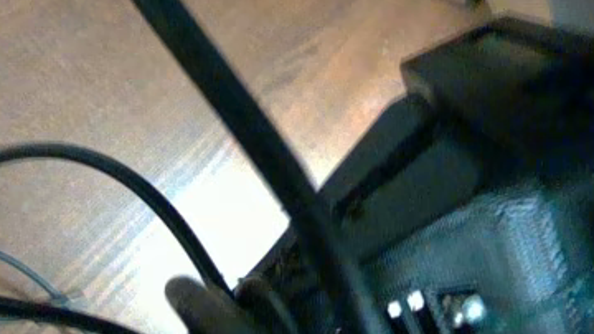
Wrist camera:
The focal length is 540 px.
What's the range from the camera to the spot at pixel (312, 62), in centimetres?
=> 53.6 centimetres
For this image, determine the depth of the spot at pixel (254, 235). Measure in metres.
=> 0.442 metres
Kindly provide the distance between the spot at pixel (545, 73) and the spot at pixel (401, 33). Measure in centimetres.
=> 58.1 centimetres
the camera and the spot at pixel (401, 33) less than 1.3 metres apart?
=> yes
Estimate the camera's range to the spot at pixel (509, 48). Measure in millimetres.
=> 113 millimetres
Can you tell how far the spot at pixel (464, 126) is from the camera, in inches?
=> 3.7 inches
